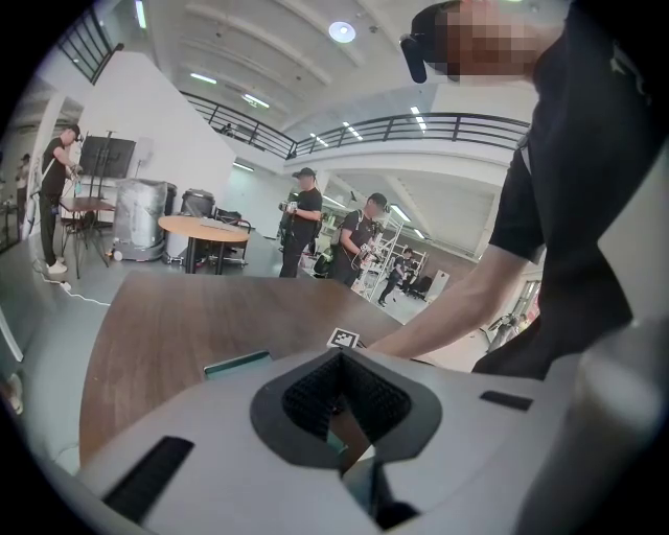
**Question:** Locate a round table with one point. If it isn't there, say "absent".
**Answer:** (203, 230)

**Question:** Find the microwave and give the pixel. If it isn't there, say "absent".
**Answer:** absent

